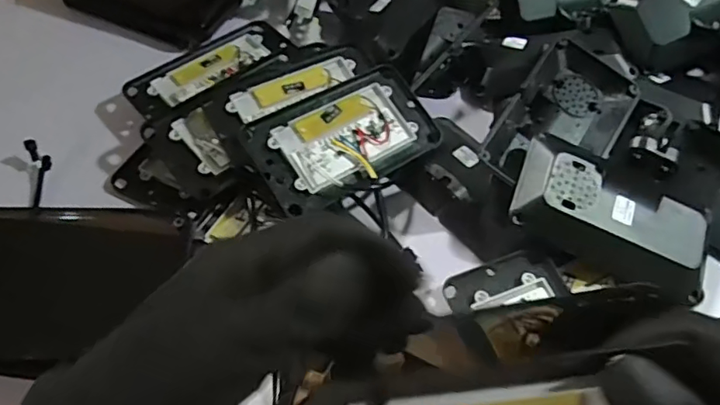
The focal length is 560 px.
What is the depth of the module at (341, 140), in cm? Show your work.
Edges: (263, 180), (423, 106)
Actual span ≈ 14.6 cm
Span in the image = √((423 − 263)² + (180 − 106)²) = 176 px
Depth = focal length × actual span / span in the image = 560 × 14.6 / 176 = 46.5 cm
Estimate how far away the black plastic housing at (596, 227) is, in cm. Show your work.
Edges: (520, 173), (703, 267)
Actual span ≈ 15.7 cm
Span in the image = √((703 − 520)² + (267 − 173)²) = 206 px
Depth = focal length × actual span / span in the image = 560 × 15.7 / 206 = 42.7 cm
